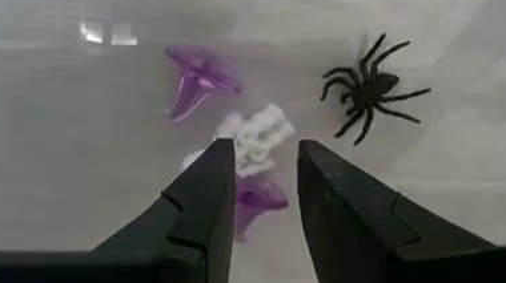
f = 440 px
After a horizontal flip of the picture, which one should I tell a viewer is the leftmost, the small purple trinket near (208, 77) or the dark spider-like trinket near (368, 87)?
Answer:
the dark spider-like trinket
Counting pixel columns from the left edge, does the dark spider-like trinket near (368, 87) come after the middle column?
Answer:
yes
